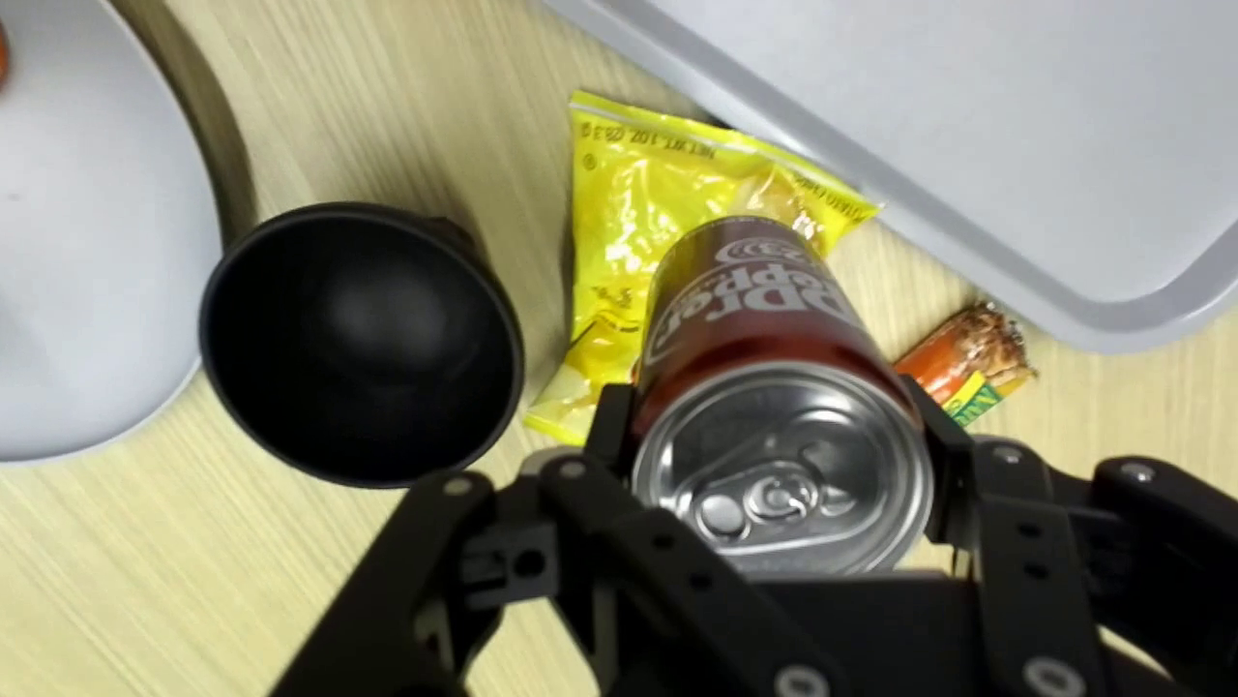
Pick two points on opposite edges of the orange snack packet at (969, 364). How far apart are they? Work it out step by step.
True size ≈ 4.5 cm
Edges: (938, 324), (998, 401)
Size in pixels = √((998 - 938)² + (401 - 324)²) = 98 px
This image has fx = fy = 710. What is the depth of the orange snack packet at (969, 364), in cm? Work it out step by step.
Distance from the camera = focal length × true size / size in pixels = 710 × 4.5 / 98 = 32.6 cm
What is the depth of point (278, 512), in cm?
38.2
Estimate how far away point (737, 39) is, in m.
0.278
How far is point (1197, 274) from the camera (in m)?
0.327
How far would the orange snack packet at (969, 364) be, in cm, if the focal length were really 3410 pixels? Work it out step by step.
Distance from the camera = focal length × true size / size in pixels = 3410 × 4.5 / 98 = 156.6 cm
